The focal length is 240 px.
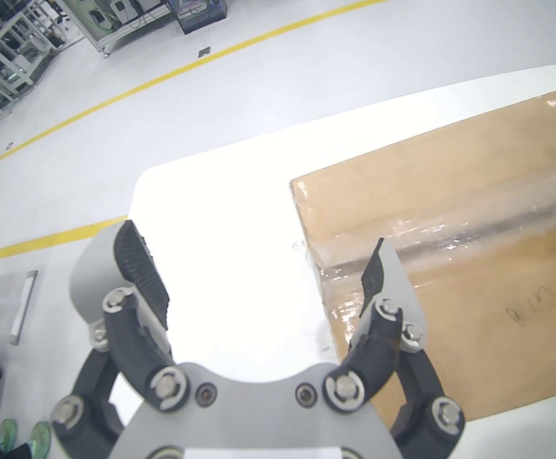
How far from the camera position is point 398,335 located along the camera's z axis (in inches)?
3.12

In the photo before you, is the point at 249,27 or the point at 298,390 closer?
the point at 298,390

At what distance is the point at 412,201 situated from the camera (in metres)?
0.226

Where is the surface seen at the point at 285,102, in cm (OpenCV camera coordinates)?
(4.7, -78.9, 146.3)

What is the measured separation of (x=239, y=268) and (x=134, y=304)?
353mm

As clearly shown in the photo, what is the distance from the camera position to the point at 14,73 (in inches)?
111.04

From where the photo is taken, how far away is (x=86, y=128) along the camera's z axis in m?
1.989

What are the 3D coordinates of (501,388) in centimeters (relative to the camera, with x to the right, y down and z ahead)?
(15.7, 11.1, 16.0)

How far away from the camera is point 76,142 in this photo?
1.936 meters

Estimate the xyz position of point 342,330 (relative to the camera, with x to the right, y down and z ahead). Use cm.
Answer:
(5.1, 8.0, 19.0)

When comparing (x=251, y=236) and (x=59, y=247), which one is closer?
(x=251, y=236)

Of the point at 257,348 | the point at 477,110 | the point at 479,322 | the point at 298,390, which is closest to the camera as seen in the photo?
the point at 298,390

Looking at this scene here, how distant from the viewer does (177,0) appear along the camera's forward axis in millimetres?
2020

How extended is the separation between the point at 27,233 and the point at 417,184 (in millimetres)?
2473

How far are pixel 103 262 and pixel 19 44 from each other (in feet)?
18.889

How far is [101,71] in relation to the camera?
2429 millimetres

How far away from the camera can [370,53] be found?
146.3cm

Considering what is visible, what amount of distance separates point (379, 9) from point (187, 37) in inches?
68.90

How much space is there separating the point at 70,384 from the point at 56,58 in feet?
15.917

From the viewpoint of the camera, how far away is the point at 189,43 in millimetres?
2113

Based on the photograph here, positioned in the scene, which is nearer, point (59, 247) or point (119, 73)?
point (59, 247)

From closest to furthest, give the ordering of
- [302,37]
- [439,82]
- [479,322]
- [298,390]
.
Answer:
1. [298,390]
2. [479,322]
3. [439,82]
4. [302,37]

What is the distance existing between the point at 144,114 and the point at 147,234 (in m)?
1.803
